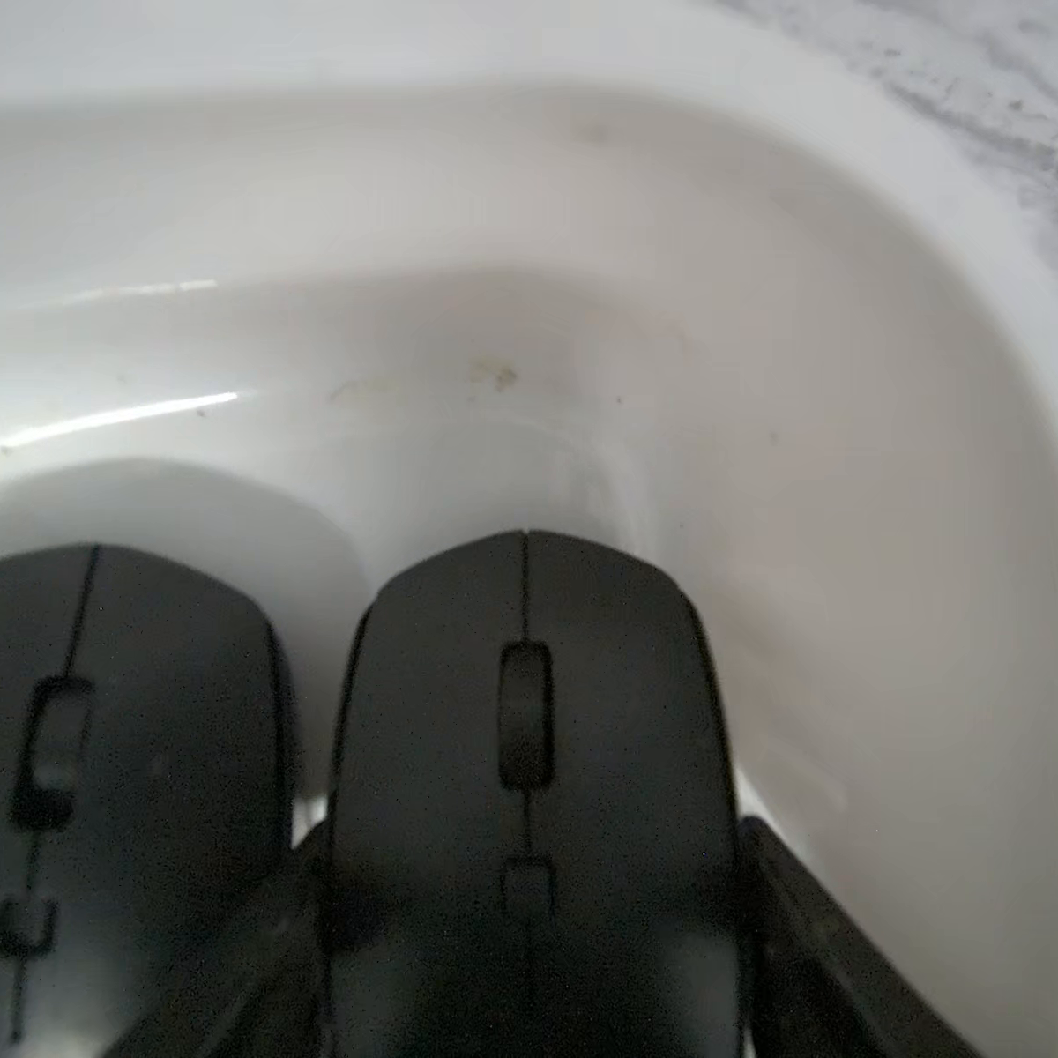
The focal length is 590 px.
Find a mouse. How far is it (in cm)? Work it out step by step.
Location: (461, 853)
Endpoints: (331, 794), (733, 794)
Apparent span = 733 - 331 = 402 px
True span ≈ 5.7 cm
Depth = focal length × true span / apparent span = 590 × 5.7 / 402 = 8.4 cm
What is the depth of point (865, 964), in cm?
7.0
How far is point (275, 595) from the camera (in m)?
0.10
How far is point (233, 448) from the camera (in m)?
0.09
